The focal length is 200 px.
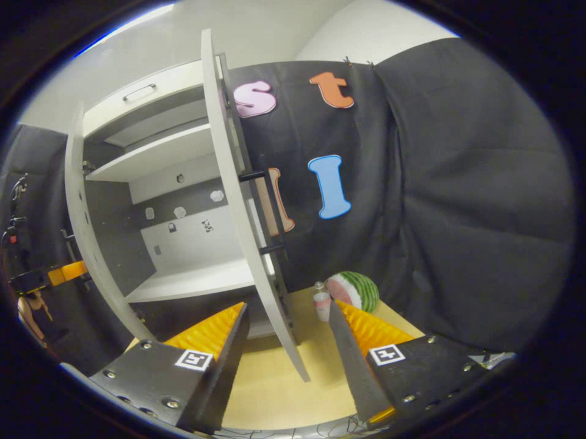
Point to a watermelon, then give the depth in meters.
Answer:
(358, 289), 0.666 meters

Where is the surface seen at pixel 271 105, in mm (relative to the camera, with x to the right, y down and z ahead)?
(-88, -580, 736)

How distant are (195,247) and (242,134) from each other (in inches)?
20.47

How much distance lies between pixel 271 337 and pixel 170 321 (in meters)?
0.427

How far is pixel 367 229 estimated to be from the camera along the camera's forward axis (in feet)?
2.911

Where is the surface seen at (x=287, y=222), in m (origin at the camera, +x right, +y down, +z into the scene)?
(-0.025, 0.016, 0.842)

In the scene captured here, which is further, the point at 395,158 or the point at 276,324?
the point at 395,158

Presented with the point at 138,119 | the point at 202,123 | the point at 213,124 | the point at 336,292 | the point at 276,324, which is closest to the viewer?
the point at 213,124

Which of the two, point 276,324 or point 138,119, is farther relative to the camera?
point 138,119

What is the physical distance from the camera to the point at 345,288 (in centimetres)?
71.0

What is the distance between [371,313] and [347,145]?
816 mm

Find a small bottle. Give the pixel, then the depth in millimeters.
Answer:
[321, 302], 694 millimeters

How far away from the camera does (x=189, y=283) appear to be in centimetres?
51.3

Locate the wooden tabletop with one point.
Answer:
[271, 378]

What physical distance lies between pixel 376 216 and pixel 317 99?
0.684m

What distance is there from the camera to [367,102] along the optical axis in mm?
741

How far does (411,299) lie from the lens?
1.009 metres

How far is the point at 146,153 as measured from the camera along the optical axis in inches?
15.73

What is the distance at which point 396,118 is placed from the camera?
0.737 m

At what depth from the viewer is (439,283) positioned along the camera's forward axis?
2.500 feet
